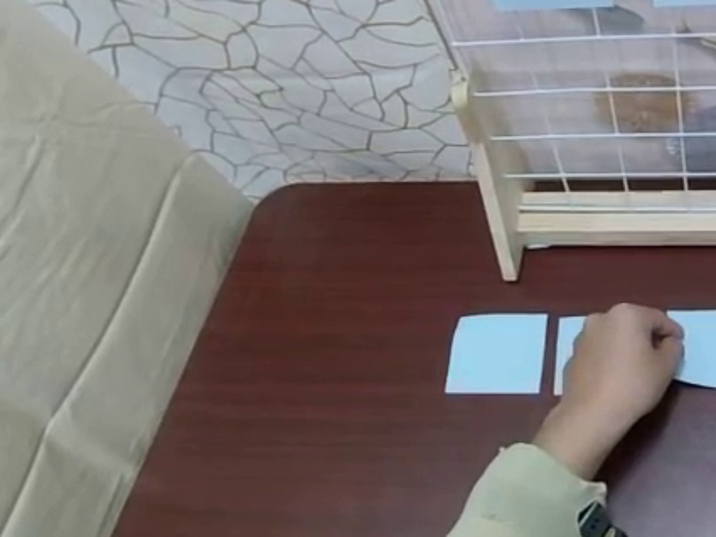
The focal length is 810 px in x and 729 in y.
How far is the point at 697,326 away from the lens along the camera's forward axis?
59.5cm

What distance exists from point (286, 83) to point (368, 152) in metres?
0.111

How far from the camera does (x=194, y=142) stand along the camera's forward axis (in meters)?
0.799

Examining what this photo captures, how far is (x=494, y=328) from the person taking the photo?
67.4 cm

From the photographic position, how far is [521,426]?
2.032 ft

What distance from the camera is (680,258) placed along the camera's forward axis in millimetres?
650

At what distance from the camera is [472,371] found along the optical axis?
65.7cm

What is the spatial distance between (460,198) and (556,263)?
129 millimetres

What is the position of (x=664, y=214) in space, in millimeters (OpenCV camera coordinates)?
(248, -50, 643)

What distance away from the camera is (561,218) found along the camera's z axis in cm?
68.4

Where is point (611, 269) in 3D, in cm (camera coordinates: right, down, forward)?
(20.9, 0.1, 66.6)

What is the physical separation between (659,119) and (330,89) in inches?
10.32

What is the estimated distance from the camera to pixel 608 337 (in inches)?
21.06

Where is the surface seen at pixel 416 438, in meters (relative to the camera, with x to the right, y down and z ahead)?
(0.044, 0.146, 0.645)

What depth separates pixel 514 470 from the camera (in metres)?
0.497
